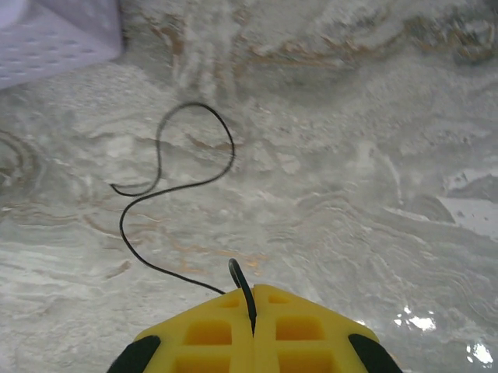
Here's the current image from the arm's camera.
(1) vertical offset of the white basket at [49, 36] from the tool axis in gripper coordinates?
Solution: up by 76 millimetres
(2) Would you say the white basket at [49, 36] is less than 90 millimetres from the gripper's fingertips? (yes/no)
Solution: no
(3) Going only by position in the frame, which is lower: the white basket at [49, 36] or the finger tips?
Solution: the finger tips
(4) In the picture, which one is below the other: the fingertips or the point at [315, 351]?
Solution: the point at [315, 351]
